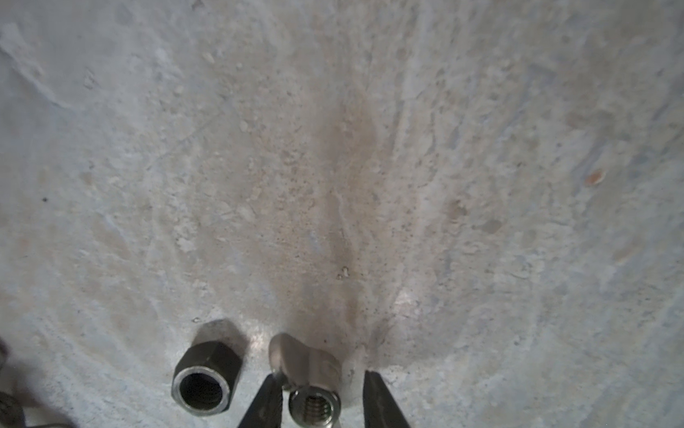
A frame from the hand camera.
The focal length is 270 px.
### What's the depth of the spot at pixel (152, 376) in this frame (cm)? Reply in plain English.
9.7 centimetres, roughly.

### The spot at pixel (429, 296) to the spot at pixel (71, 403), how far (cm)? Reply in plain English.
Around 14.7 centimetres.

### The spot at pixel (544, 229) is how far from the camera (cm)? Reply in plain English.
The depth is 9.6 centimetres.

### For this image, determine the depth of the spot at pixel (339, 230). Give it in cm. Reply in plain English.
It's 9.2 centimetres away.

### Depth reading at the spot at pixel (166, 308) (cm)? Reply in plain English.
Depth: 9.3 centimetres.

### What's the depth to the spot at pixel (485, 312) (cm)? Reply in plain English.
It's about 10.1 centimetres away.

